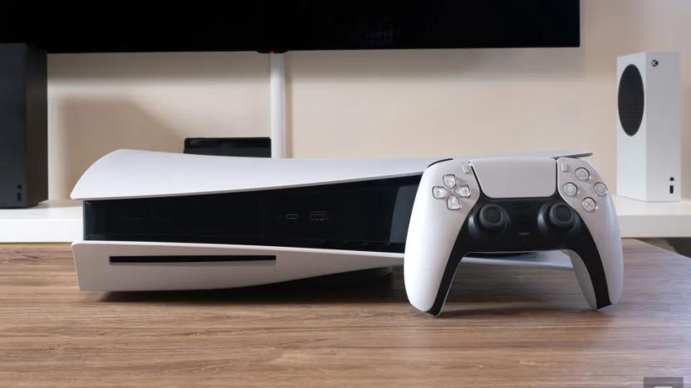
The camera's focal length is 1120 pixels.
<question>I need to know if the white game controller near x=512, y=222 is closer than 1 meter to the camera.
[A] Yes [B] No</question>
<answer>[A]</answer>
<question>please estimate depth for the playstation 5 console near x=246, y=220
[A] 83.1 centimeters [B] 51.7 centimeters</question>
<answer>[A]</answer>
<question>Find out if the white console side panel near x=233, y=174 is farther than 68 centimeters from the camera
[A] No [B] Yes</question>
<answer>[B]</answer>
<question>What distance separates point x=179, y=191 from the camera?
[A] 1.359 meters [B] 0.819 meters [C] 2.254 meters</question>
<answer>[B]</answer>
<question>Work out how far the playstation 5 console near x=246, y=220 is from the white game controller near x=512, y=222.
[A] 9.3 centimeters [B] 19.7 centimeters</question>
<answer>[B]</answer>
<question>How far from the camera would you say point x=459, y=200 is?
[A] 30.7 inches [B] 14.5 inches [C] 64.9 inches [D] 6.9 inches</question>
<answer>[A]</answer>
